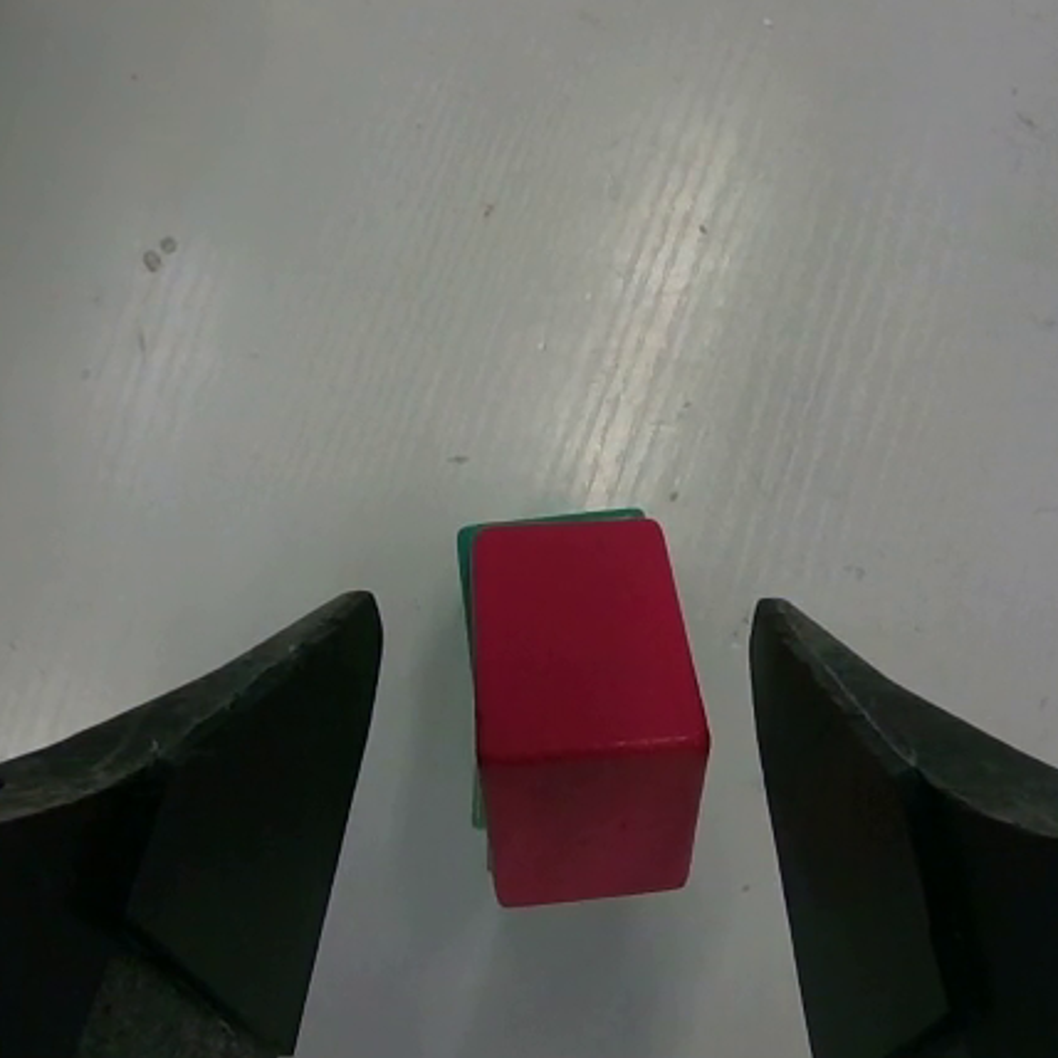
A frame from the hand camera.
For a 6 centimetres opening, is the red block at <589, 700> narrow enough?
yes
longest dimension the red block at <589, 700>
5.5 centimetres
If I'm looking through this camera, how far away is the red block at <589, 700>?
12.6 centimetres
